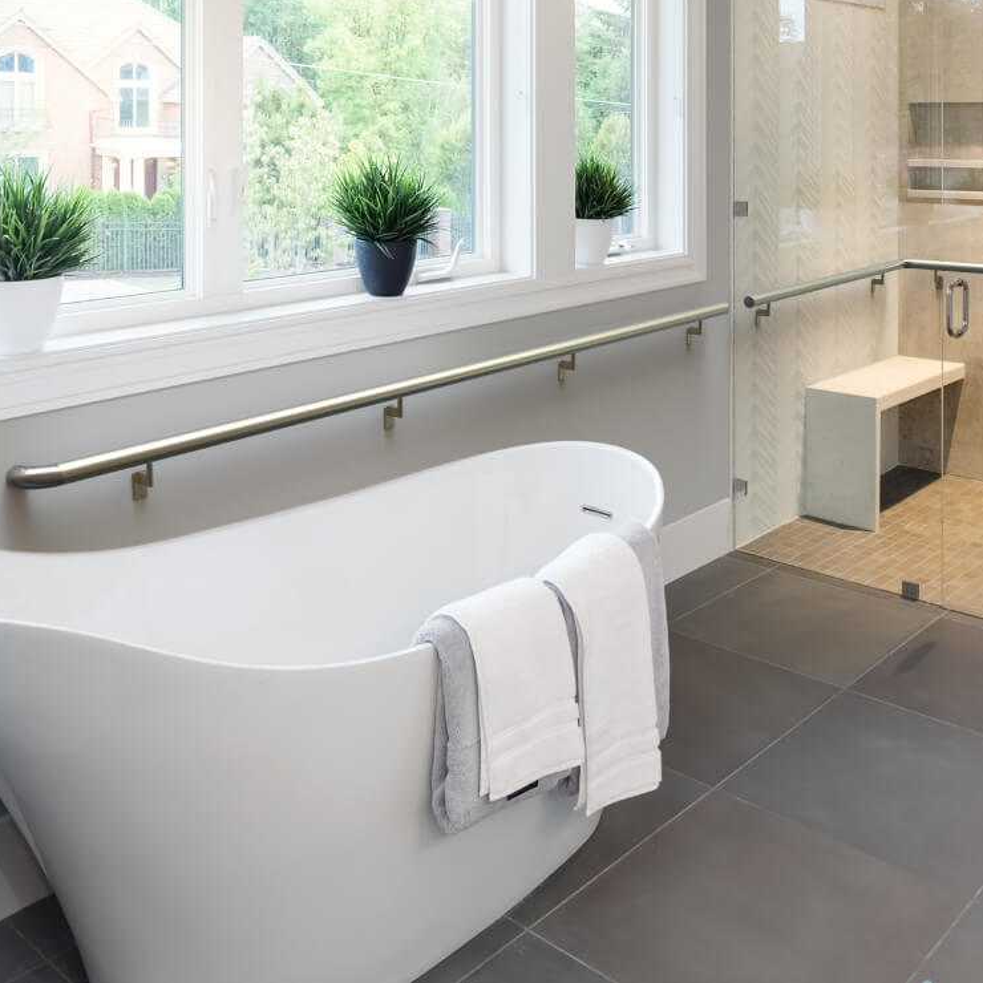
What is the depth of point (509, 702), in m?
1.933
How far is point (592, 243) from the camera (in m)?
3.480
